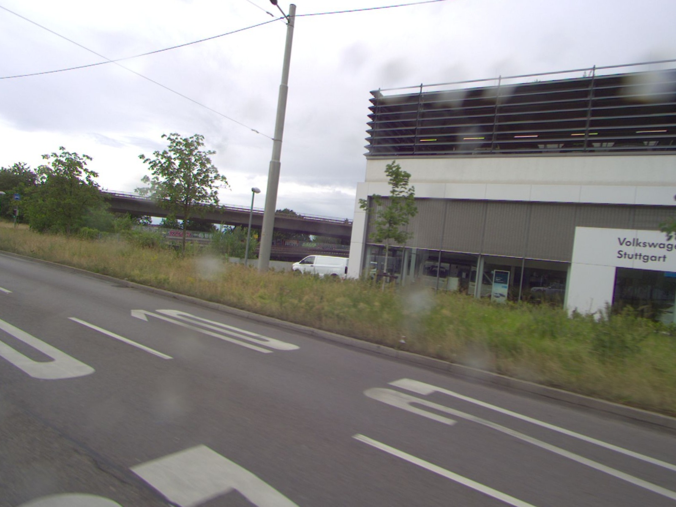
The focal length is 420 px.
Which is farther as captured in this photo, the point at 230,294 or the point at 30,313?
the point at 230,294

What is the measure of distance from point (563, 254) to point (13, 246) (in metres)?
28.3

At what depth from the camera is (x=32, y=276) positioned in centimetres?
1270

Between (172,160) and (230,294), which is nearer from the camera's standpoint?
(230,294)

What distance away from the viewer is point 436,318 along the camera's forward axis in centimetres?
883

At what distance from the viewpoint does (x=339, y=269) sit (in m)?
29.1

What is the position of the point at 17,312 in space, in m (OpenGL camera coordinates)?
(-5.54, -0.99, -7.22)

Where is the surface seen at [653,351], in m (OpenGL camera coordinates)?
(6.45, -1.93, -8.45)

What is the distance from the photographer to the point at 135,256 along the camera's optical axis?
18.1 metres

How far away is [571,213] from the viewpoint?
22.0 metres

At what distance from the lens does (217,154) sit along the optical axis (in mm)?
20051

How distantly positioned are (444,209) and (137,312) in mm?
19912

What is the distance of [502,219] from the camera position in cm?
2359

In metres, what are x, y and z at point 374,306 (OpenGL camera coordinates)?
(0.82, -1.16, -9.32)

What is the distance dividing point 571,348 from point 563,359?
0.86 metres

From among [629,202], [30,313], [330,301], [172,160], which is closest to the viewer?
[30,313]

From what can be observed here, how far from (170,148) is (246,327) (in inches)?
555

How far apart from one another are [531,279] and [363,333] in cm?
3856

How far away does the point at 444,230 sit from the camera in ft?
82.5

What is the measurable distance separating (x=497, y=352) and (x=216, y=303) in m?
7.00

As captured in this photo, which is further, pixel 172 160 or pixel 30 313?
pixel 172 160

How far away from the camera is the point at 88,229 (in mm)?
34109

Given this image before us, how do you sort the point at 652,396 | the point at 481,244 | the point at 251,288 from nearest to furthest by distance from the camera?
the point at 652,396
the point at 251,288
the point at 481,244
